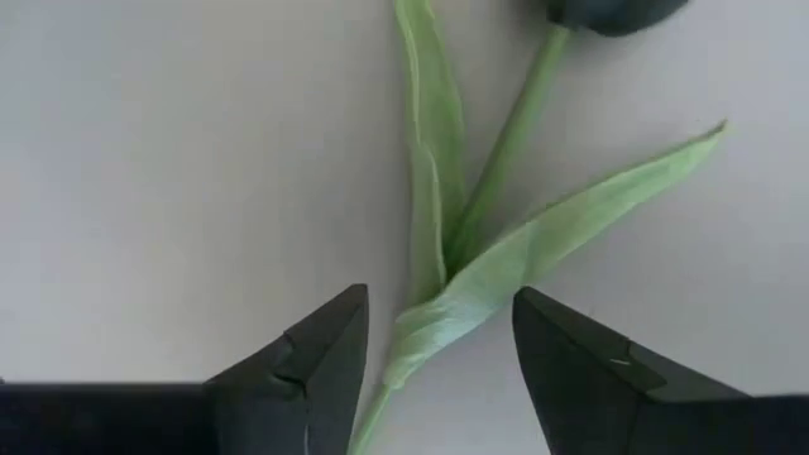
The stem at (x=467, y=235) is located 0.7 in from the end effector's fingertips.
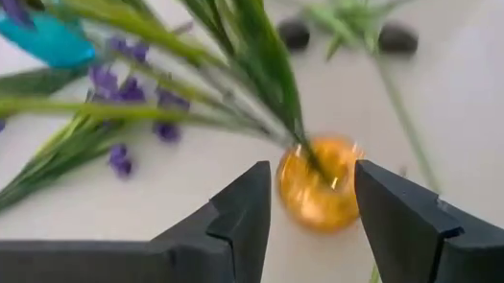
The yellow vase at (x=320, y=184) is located 4.1 in from the end effector's fingertips.
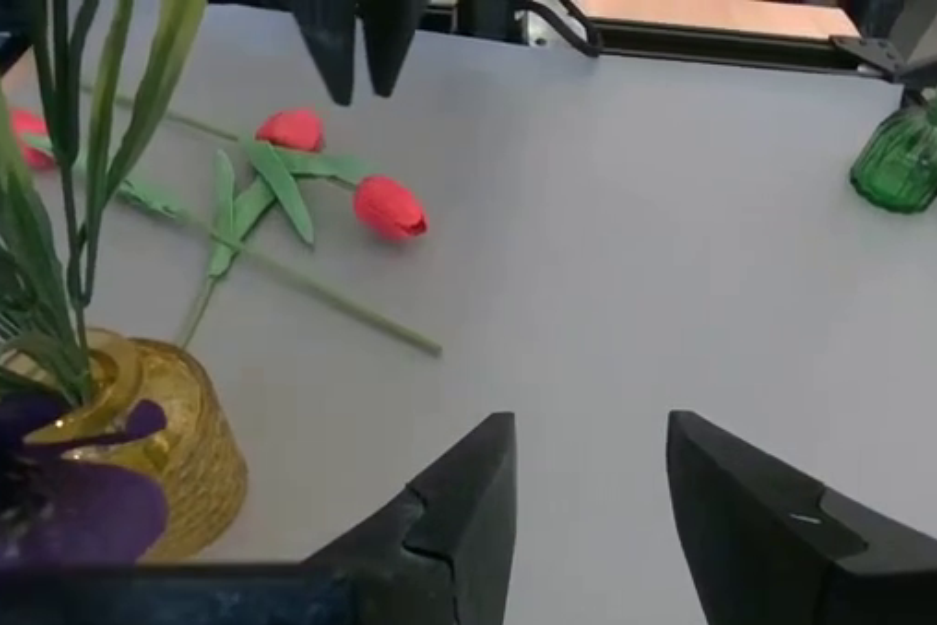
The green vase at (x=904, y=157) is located 17.0 in from the end effector's fingertips.
